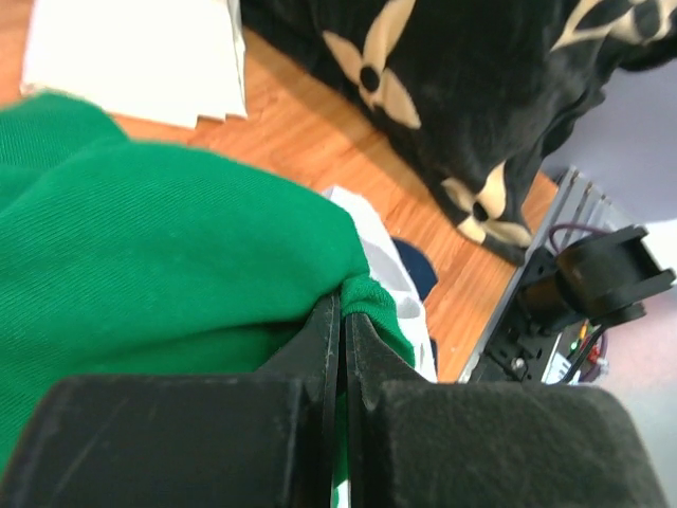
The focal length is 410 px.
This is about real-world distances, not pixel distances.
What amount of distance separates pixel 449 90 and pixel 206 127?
26.2 cm

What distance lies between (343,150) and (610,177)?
1.511 feet

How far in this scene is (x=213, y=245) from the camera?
0.111 metres

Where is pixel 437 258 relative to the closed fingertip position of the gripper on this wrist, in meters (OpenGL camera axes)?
(0.110, 0.017, -0.339)

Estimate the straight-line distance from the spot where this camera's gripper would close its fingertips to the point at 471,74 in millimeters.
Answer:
354

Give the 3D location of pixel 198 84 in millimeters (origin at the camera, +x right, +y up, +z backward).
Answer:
(-163, 193, -456)

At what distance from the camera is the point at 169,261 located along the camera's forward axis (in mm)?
107

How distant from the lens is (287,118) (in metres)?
0.501

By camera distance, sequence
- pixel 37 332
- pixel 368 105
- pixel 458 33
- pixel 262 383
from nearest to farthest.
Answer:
pixel 262 383 → pixel 37 332 → pixel 458 33 → pixel 368 105

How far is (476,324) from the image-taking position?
46.5cm

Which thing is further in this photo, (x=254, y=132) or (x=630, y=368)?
(x=630, y=368)

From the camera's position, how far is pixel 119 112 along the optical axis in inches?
16.33

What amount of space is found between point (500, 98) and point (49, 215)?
1.393ft

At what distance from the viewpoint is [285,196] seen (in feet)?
0.419

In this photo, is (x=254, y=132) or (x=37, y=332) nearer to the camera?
(x=37, y=332)

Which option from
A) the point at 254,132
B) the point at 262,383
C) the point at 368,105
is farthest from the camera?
the point at 368,105

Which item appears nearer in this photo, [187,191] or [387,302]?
[187,191]

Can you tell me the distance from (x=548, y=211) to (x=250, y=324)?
588 mm

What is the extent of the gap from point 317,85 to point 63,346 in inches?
20.24

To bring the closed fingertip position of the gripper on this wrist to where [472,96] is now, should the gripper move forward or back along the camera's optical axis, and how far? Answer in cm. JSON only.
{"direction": "forward", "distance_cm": 27.3}

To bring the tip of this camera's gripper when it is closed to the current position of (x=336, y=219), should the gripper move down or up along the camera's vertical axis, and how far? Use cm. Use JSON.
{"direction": "up", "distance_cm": 3.1}

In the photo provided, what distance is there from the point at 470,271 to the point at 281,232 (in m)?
0.414

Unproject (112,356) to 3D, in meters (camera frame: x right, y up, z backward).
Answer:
(-0.061, -0.026, -0.107)

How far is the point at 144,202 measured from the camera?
101 millimetres

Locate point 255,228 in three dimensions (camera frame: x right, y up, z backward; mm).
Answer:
(-25, 8, -116)

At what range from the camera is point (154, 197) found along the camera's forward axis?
0.102 metres

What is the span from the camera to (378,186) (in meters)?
0.504
